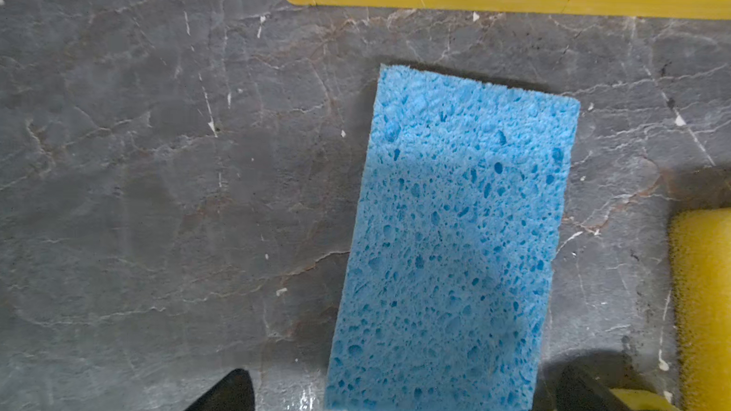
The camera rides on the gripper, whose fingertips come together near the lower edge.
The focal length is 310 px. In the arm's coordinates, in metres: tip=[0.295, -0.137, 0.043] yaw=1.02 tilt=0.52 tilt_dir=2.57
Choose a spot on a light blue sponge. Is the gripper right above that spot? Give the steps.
Light blue sponge: pixel (436, 345)
Going straight down, the gripper lands at: (403, 364)
Gap right in the picture ≈ 0.012 m
Gap up in the picture ≈ 0.005 m
Picture right, in the arm's axes = (cos(yaw), sin(yaw)) = (cos(1.02), sin(1.02)) = (0.523, 0.852)
Picture up, in the arm's axes = (-sin(yaw), cos(yaw)) = (-0.852, 0.523)
Move = gap right × picture right + gap up × picture up = 0.012 × (0.523, 0.852) + 0.005 × (-0.852, 0.523) = (0.002, 0.013) m
Target = tip + move = (0.295, -0.137) + (0.002, 0.013) = (0.297, -0.124) m
Length of the move = √(0.002² + 0.013²) = 0.013 m
Lined up (within 0.02 m)? 0.013 < 0.02, so yes
